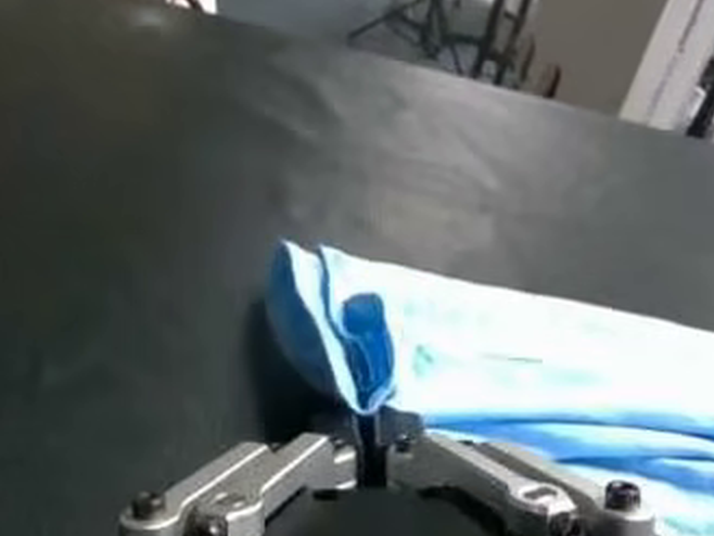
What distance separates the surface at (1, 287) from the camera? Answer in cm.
21.6 cm

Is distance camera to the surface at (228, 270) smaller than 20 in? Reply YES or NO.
YES

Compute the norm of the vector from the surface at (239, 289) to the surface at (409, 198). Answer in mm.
101 mm

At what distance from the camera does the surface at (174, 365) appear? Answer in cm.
21.1 cm

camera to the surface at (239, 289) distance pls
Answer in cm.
25.3 cm

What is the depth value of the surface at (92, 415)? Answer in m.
0.191 m

